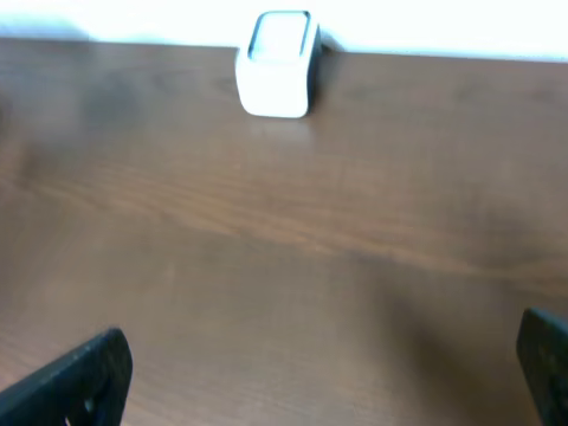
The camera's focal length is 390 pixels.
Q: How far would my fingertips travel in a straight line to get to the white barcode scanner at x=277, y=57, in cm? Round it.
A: Approximately 42 cm.
